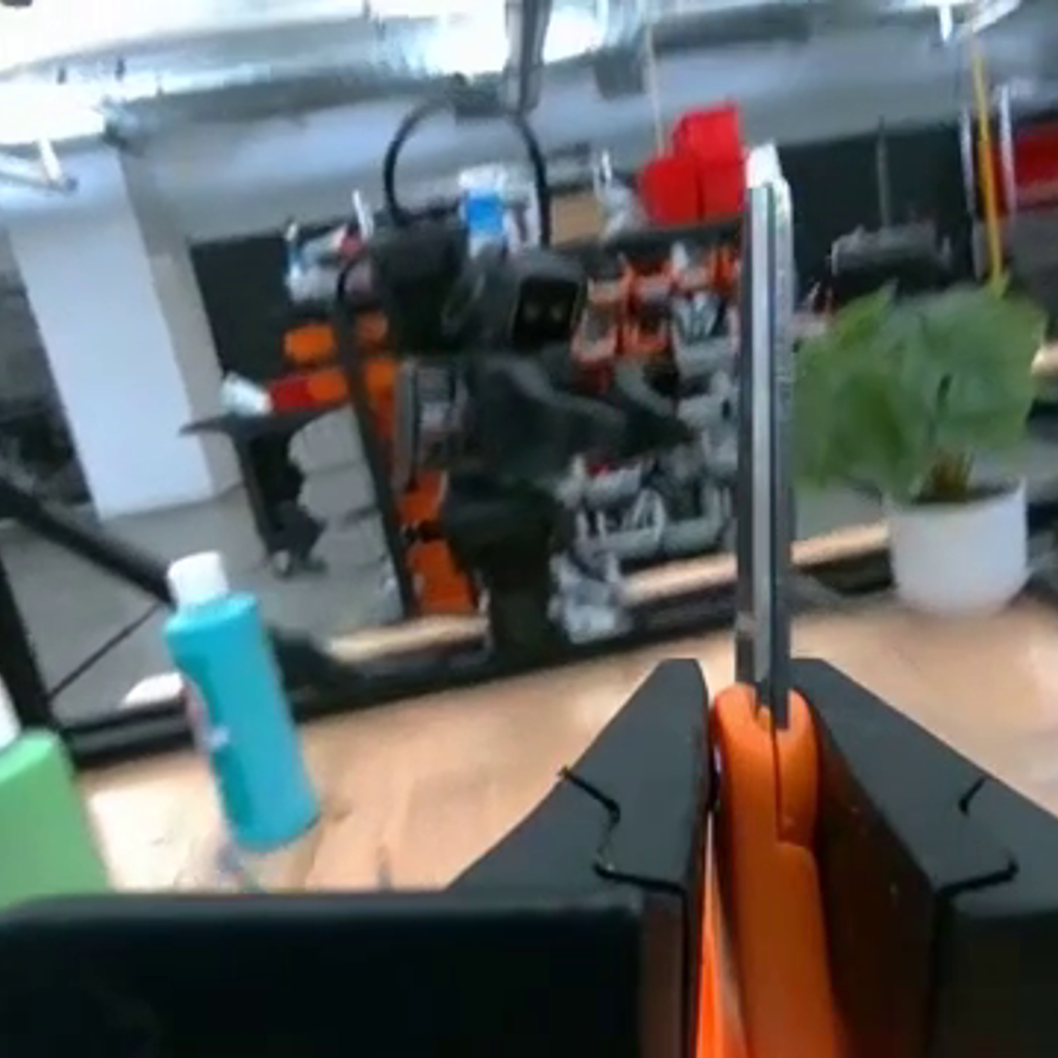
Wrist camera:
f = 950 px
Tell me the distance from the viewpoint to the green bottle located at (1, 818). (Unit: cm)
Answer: 34.2 cm.
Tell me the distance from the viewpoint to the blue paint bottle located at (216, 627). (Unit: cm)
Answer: 49.8 cm.
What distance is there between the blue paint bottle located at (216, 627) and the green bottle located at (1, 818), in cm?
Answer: 16.5 cm.
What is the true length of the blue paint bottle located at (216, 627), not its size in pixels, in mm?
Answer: 169 mm.
